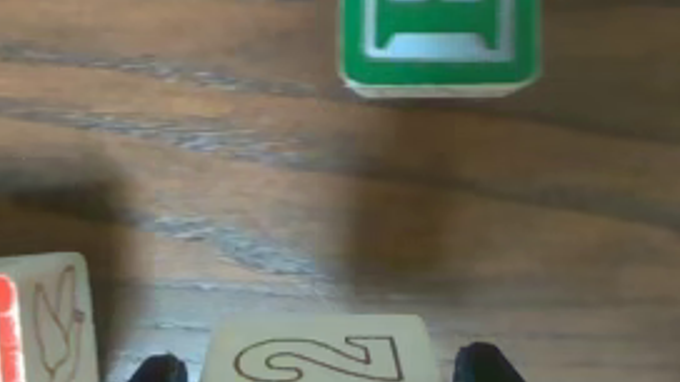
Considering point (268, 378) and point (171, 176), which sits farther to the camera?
point (171, 176)

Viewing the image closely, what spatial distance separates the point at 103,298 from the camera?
16.2cm

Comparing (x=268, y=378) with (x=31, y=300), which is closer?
(x=268, y=378)

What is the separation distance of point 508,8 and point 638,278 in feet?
0.199

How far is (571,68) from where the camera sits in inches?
5.98

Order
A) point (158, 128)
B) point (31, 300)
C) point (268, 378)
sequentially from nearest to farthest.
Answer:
point (268, 378) < point (31, 300) < point (158, 128)

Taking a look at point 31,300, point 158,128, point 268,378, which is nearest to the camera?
point 268,378

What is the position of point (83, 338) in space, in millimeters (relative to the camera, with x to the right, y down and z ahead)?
(-49, 28, 156)

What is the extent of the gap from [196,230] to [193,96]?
0.027 meters

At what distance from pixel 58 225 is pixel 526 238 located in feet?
0.300

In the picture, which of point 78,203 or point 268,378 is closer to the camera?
point 268,378

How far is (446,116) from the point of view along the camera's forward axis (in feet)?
0.507

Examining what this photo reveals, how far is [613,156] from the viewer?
152 mm

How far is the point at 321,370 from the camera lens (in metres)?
0.093

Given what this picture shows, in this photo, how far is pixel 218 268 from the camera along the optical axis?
0.524 ft

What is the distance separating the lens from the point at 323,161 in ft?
0.515

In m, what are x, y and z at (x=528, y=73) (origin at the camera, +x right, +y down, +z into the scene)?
(0.028, -0.018, 0.123)

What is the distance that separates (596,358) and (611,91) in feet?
0.162

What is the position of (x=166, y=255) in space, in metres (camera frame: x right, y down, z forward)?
(-0.034, 0.013, 0.161)

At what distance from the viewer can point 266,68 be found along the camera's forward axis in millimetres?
157

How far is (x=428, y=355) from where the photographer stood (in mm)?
98

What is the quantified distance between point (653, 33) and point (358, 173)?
0.061m
